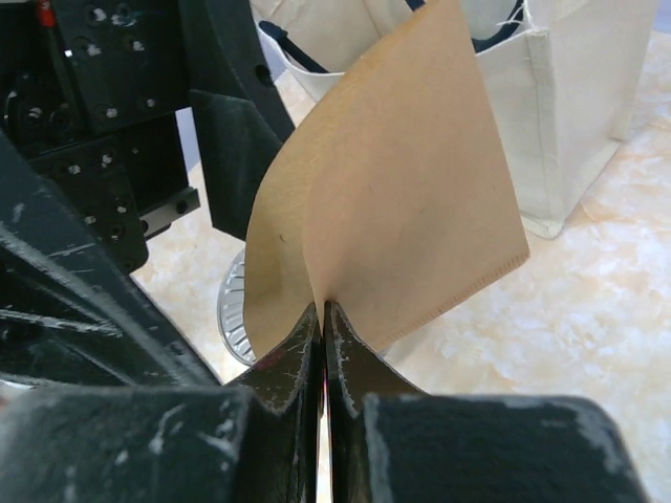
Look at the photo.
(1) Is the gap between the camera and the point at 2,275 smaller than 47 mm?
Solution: no
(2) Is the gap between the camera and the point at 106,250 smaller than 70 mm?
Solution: no
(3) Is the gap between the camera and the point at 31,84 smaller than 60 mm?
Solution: no
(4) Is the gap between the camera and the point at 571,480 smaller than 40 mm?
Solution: yes
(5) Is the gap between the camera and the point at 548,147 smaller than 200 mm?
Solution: no
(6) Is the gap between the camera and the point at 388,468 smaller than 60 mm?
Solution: yes
